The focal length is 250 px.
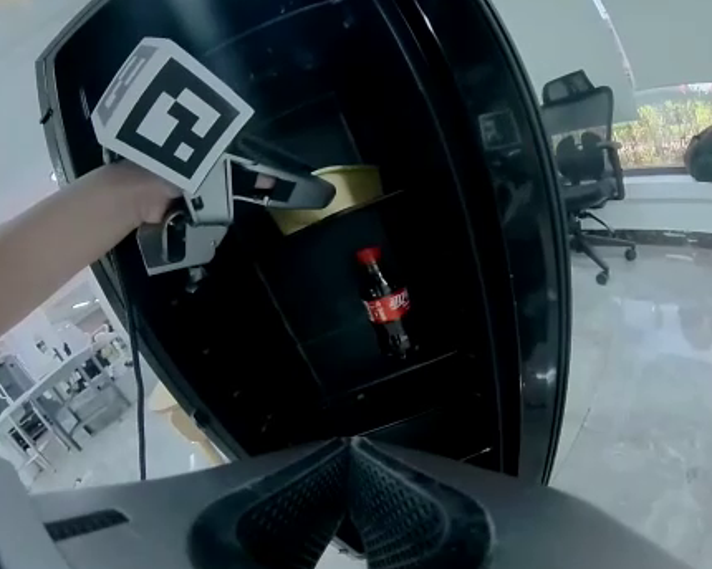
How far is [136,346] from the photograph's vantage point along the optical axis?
194mm

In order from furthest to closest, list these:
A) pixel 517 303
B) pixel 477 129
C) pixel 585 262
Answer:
pixel 585 262 → pixel 517 303 → pixel 477 129

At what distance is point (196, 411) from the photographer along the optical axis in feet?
0.725

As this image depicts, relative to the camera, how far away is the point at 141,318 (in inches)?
7.84

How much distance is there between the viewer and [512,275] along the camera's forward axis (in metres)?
0.178

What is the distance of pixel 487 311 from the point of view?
211 millimetres

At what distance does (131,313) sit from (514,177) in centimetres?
34.0

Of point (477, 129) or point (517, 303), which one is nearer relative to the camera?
point (477, 129)

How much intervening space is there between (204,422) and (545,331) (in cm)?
35.3

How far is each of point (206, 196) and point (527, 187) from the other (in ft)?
0.761

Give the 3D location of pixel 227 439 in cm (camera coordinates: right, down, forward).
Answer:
(-15.1, 17.6, 23.8)

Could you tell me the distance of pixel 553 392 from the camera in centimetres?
19.9

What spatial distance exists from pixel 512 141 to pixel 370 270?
8.27 inches

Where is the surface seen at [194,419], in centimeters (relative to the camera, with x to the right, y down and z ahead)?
(-17.6, 14.1, 21.8)

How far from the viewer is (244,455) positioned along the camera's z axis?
0.245m

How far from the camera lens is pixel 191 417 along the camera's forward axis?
0.220 m

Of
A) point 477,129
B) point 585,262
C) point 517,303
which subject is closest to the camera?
point 477,129

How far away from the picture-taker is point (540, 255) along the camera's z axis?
164 millimetres

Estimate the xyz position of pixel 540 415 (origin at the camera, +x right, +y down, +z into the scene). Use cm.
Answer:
(20.2, 13.6, 21.3)

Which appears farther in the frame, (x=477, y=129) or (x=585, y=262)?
(x=585, y=262)

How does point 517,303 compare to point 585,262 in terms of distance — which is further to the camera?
point 585,262
